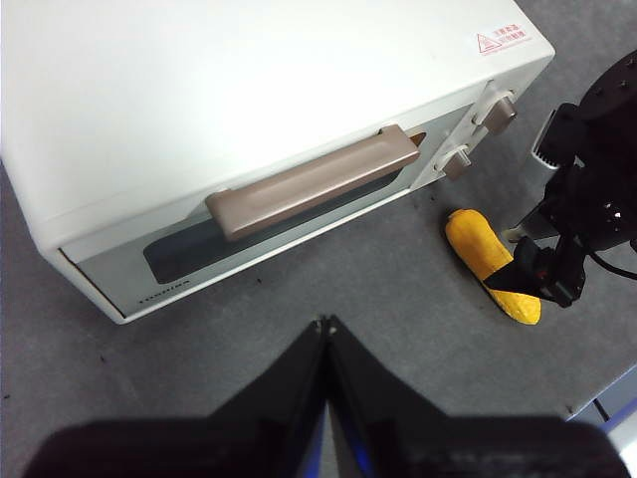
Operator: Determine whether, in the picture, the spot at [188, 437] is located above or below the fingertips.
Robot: Below.
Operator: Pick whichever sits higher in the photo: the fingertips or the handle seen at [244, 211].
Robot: The handle seen at [244, 211].
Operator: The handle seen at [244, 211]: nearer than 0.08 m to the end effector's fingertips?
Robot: No.
